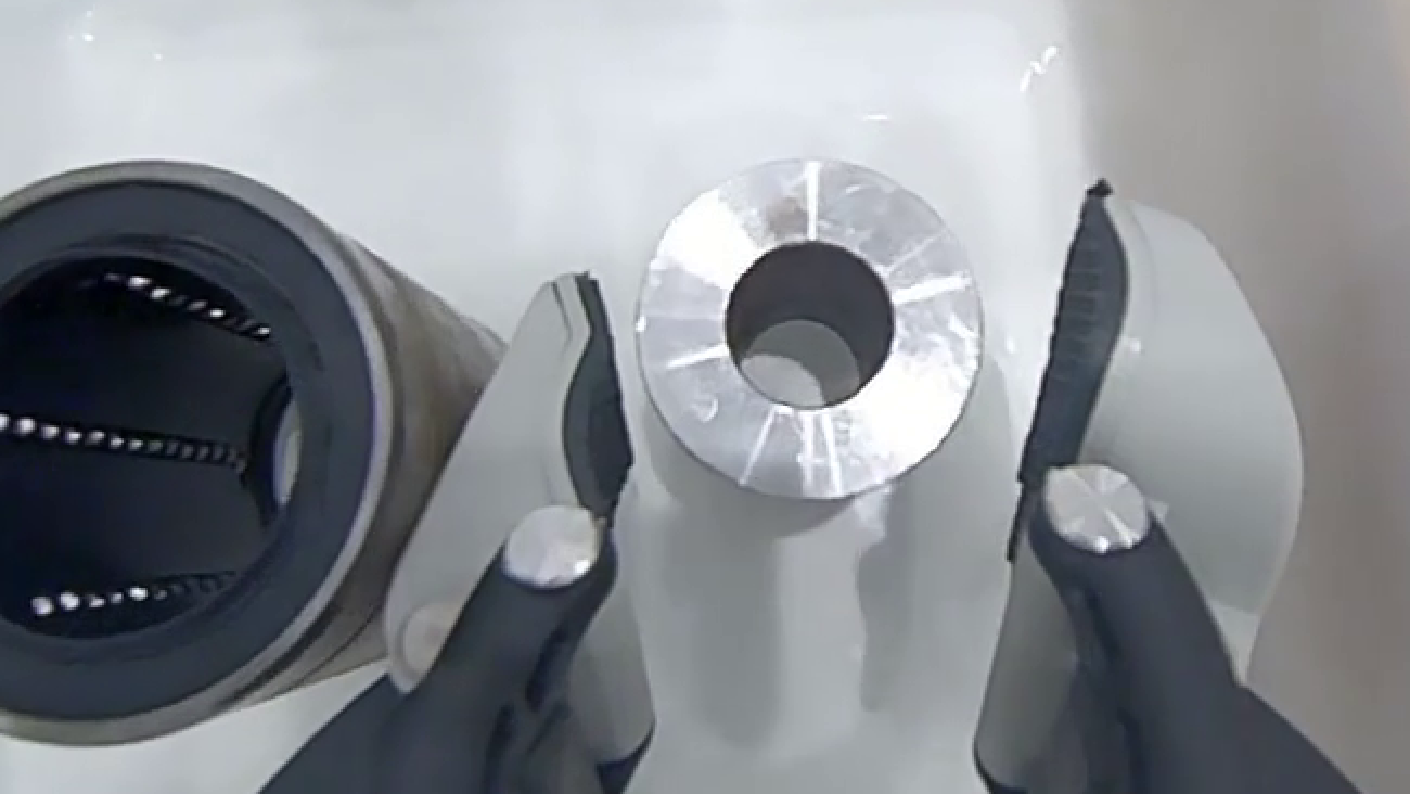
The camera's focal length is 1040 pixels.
Would the small metal bushing located at (812,441) go between two walls 88 mm apart? Write 1 for yes and 0 for no.
Answer: 1
Any idea how far the larger linear bearing located at (118,482) is from the small metal bushing located at (812,441), in mm? Leave out the unit.
Answer: 76
